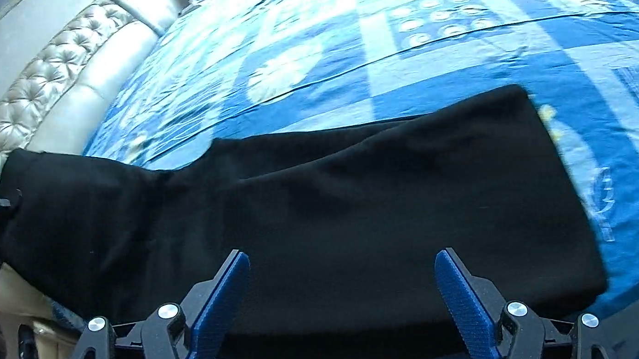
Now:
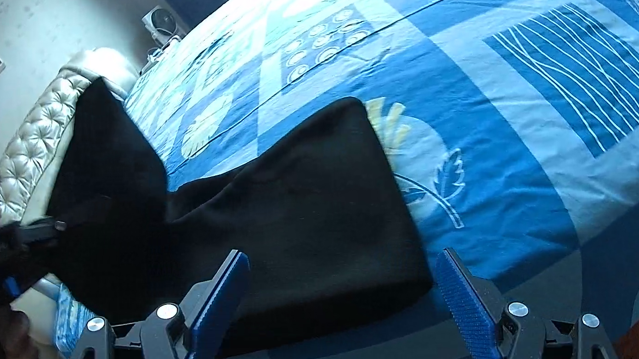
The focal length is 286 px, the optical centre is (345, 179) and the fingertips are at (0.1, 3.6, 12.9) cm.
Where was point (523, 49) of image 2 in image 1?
out of view
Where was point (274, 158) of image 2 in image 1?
[434, 128]
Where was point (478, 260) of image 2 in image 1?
[619, 273]
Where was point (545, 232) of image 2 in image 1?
out of view
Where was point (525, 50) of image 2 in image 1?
out of view
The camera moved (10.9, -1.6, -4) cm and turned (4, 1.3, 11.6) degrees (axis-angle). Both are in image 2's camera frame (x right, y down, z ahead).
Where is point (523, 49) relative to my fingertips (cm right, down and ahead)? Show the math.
In image 1: out of view, so can't triangulate
Depth ≈ 20.2 cm
Right of the camera ≈ 16.3 cm
Down from the camera ≈ -11.9 cm
From the fingertips = (right, down, depth) − fingertips = (16.3, -11.9, 20.2) − (0.1, 3.6, 12.9) = (16.2, -15.5, 7.3) cm
Would closing now pinch that exact spot? no
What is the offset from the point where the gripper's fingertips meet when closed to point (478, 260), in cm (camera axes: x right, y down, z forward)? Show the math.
In image 1: (619, 273)
Lens distortion: too large to triangulate
Depth ≈ 15.2 cm
Right of the camera ≈ 8.0 cm
Down from the camera ≈ 4.8 cm
From the fingertips = (right, down, depth) − fingertips = (8.0, 4.8, 15.2) − (0.1, 3.6, 12.9) = (7.9, 1.2, 2.3) cm
Would closing now pinch that exact spot? no
